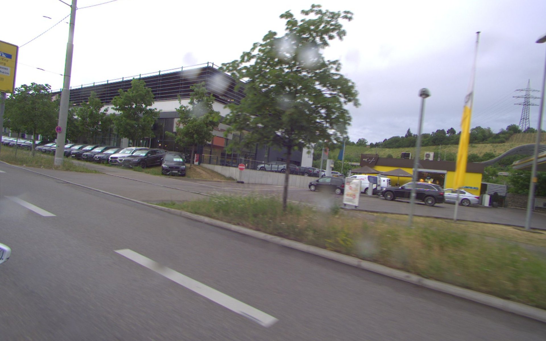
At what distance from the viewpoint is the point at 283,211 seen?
8.66 meters

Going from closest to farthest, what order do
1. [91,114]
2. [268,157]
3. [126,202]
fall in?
[126,202] → [91,114] → [268,157]

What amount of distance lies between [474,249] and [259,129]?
19.3 feet

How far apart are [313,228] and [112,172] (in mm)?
17470

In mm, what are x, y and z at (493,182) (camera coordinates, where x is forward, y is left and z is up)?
(44280, -34555, -576)

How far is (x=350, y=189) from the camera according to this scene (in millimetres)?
13830

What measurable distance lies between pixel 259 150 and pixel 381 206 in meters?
11.3

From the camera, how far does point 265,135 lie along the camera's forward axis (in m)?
9.44

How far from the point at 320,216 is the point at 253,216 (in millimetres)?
1934

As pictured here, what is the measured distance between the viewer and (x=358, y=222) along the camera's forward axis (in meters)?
7.76

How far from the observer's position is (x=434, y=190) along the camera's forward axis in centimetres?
2075

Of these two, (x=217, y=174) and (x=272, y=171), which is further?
(x=272, y=171)

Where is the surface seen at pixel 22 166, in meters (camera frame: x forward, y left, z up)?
(18.36, 16.50, 0.76)

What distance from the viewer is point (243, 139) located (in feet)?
30.4

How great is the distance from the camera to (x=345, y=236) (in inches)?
262

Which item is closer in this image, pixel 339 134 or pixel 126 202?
pixel 339 134

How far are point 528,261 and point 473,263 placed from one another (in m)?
1.59

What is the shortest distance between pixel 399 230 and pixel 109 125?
38955 mm

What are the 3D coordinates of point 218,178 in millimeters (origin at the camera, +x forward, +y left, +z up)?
(24446, 4838, -41)

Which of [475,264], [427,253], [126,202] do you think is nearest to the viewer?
[475,264]

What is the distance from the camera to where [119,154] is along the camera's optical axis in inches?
1006

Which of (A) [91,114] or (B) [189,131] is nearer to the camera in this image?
(B) [189,131]

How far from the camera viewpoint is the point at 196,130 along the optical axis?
25111 millimetres
